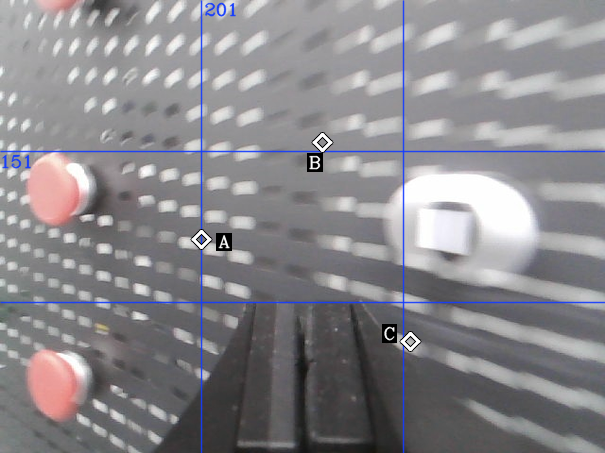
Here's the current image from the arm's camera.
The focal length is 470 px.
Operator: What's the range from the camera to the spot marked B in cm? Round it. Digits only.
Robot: 20
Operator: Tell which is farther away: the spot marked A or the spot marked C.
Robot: spot marked A
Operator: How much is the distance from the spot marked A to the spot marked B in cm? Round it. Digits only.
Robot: 8
